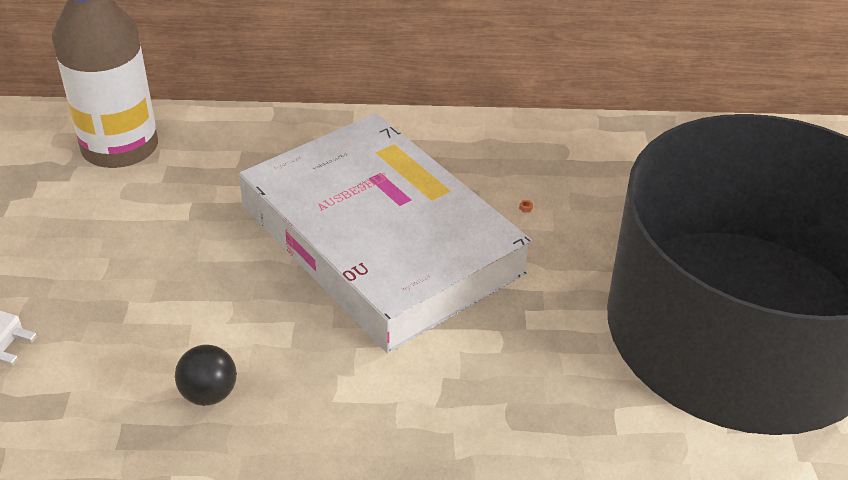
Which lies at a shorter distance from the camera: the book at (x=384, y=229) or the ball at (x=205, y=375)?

The ball.

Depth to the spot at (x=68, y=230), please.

Roughly 31.9 inches.

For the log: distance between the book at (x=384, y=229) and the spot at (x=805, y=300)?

Roughly 12.4 inches.

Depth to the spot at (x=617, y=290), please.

Roughly 28.4 inches.

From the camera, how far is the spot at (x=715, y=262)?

Roughly 31.4 inches.

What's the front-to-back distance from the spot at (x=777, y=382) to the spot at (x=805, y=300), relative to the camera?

Roughly 4.8 inches.

